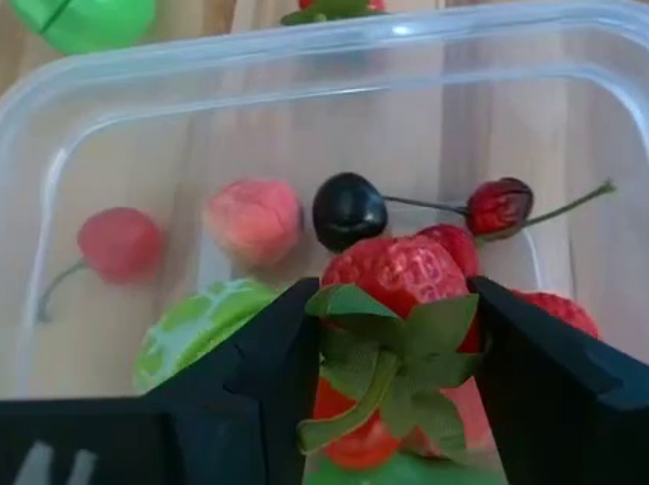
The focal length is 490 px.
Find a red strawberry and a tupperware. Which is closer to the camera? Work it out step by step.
Red strawberry: at (462, 245), depth ≈ 14.3 cm
Tupperware: at (560, 92), depth ≈ 17.4 cm
Comparison: 14.3 < 17.4
Closer to the camera: red strawberry
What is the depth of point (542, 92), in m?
0.175
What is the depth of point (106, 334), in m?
0.170
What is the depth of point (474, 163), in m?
0.170
